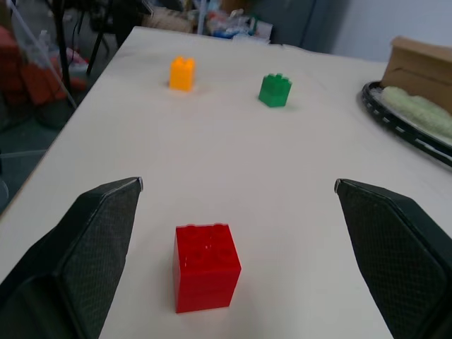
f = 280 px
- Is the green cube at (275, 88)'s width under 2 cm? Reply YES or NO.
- NO
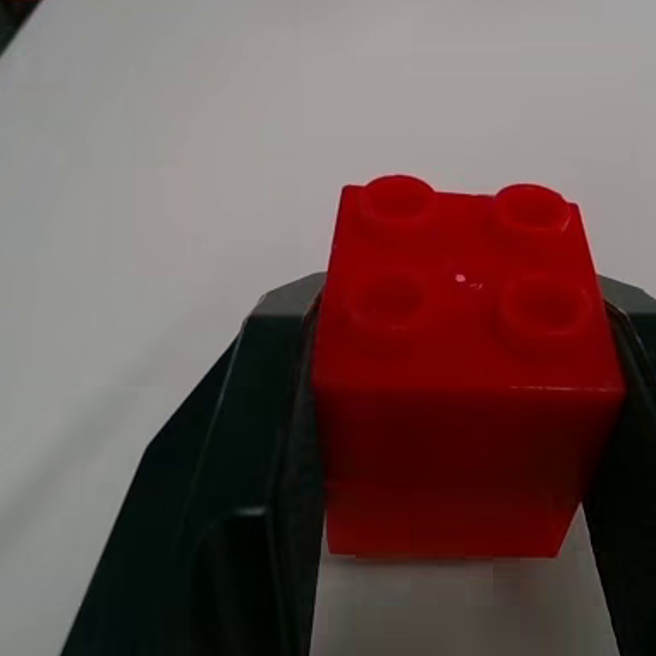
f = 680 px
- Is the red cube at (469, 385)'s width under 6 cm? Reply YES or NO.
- YES
